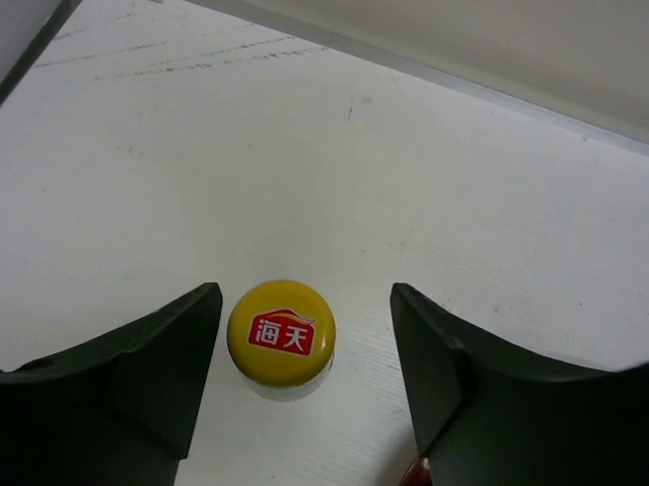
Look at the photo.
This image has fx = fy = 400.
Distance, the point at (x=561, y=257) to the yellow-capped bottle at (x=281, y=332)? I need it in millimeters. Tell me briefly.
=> Going straight from the point at (x=561, y=257) to the yellow-capped bottle at (x=281, y=332) covers 312 millimeters.
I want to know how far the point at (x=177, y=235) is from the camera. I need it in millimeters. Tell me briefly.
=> Relative to the camera, the point at (x=177, y=235) sits at a depth of 323 millimeters.
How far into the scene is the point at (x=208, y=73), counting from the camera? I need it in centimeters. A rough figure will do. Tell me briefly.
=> The camera sees the point at (x=208, y=73) at a depth of 37 centimeters.
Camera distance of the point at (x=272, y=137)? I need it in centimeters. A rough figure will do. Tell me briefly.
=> Measured from the camera, the point at (x=272, y=137) is 36 centimeters away.
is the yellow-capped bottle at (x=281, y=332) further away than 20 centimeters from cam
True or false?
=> false
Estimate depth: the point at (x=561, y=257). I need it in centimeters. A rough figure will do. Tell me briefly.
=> The point at (x=561, y=257) appears at a camera distance of 34 centimeters.
